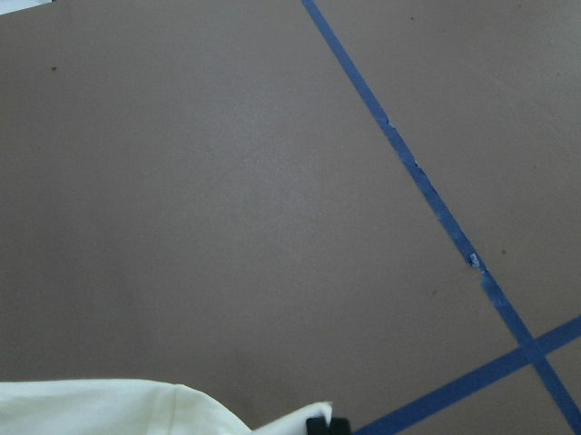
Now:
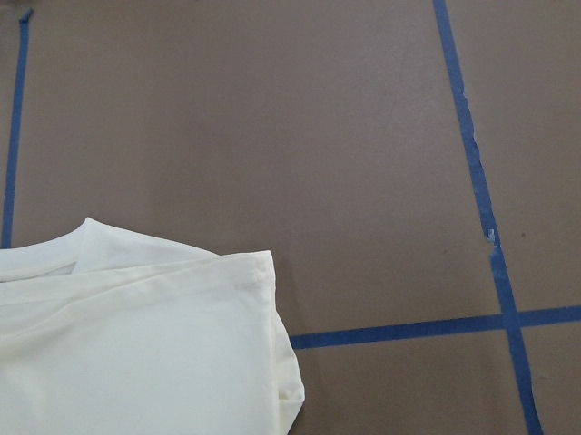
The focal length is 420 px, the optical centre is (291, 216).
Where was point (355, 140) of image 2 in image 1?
[292, 191]
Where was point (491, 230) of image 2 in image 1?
[472, 255]
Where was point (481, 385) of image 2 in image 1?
out of view
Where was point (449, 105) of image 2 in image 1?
[380, 136]
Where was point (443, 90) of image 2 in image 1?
[368, 123]
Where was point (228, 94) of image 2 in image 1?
[119, 169]
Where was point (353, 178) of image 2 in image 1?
[303, 234]
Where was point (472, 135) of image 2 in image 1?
[414, 161]
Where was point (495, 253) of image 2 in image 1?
[485, 279]
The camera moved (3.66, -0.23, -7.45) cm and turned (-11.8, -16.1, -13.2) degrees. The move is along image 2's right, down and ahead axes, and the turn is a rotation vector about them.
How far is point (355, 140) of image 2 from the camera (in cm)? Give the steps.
In image 1: (292, 191)
Lens distortion: small
Without the rotation = (292, 191) rotated by (11.8, 16.1, 13.2) degrees = (432, 114)
Shift in x = 432 - 355 = 77 px
Pixels from centre = 432 - 291 = 141 px
Depth = (focal length * move right - pixels from centre * move ahead) / shift = (420 * 3.66 - 141 * (-7.45)) / 77 = (1537.2 - (-1050.45)) / 77 = 2587.65 / 77 = 33.6 cm
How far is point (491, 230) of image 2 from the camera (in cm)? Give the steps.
In image 1: (472, 255)
Lens distortion: small
Without the rotation = (472, 255) rotated by (11.8, 16.1, 13.2) degrees = (626, 230)
Shift in x = 626 - 491 = 135 px
Pixels from centre = 626 - 291 = 335 px
Depth = (focal length * move right - pixels from centre * move ahead) / shift = (420 * 3.66 - 335 * (-7.45)) / 135 = (1537.2 - (-2495.75)) / 135 = 4032.95 / 135 = 29.9 cm
